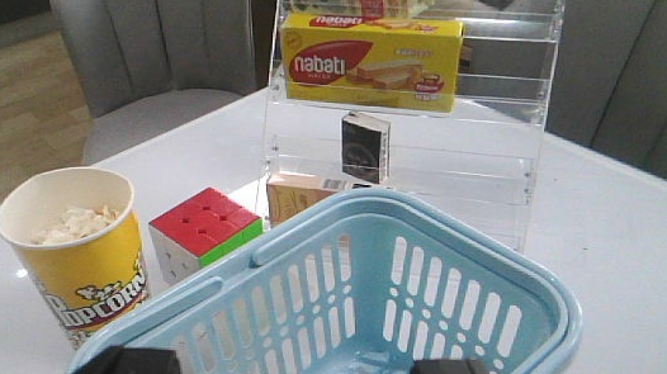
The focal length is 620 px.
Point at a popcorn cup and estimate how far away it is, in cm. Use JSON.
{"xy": [90, 277], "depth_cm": 55.4}
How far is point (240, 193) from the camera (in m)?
0.86
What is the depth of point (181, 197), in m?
0.86
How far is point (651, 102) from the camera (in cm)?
105.8
